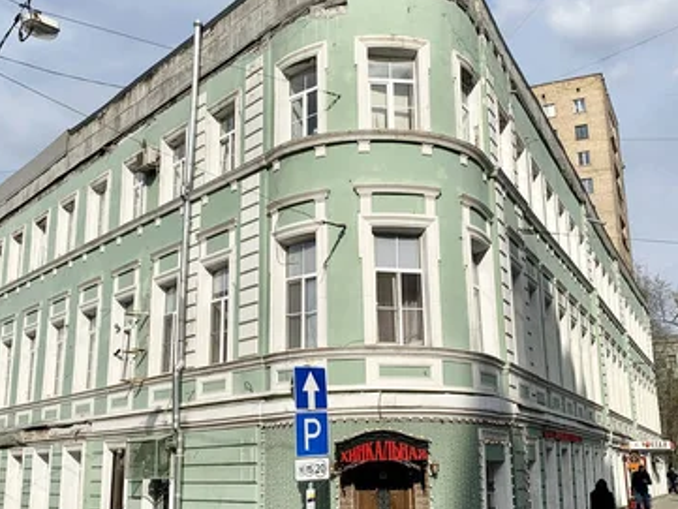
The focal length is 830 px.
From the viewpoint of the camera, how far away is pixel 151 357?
2130cm

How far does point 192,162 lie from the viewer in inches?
811

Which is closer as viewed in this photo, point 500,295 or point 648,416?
point 500,295

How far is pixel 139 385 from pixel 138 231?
4466 millimetres

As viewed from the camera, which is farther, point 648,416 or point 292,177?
point 648,416

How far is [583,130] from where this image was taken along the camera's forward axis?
74.2 metres

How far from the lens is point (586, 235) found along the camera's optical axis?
3562cm

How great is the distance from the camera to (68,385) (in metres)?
25.1

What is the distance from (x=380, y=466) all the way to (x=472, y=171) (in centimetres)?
652

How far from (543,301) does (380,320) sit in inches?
388

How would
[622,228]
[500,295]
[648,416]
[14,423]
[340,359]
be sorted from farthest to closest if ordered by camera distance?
[622,228], [648,416], [14,423], [500,295], [340,359]

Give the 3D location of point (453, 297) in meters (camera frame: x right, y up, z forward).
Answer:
(2.26, -0.85, 16.44)

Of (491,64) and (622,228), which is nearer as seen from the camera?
(491,64)

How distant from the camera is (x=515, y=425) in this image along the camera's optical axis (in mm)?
18271

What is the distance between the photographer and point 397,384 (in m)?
15.5

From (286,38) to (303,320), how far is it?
641cm

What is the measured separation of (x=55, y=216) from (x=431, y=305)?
55.4ft

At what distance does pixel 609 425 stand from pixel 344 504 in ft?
71.3

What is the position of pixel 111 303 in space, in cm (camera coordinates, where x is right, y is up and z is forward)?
(-654, -140, 2383)

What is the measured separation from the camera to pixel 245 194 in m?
18.7

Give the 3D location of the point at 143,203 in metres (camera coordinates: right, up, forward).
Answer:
(-5.54, 1.44, 23.46)

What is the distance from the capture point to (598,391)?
106ft

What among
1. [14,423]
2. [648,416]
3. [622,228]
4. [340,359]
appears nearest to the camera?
[340,359]
